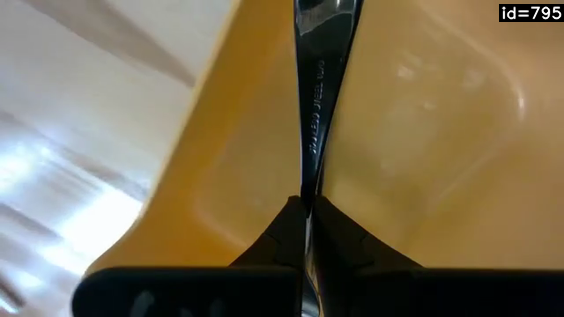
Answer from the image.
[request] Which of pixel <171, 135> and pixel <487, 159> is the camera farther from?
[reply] pixel <171, 135>
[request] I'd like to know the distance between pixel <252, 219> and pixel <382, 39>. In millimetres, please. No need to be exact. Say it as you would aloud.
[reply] one hundred twenty-seven millimetres
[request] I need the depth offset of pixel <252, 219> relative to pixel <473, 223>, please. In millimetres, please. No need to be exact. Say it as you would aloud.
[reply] forty-six millimetres
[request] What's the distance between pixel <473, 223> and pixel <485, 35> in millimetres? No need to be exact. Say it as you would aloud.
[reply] eighty-six millimetres
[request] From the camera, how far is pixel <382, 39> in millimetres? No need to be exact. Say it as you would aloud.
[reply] one hundred twenty-two millimetres
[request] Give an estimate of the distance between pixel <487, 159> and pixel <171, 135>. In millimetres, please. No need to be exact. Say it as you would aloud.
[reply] one hundred sixty-seven millimetres
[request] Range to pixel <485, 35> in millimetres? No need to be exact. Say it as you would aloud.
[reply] one hundred thirteen millimetres
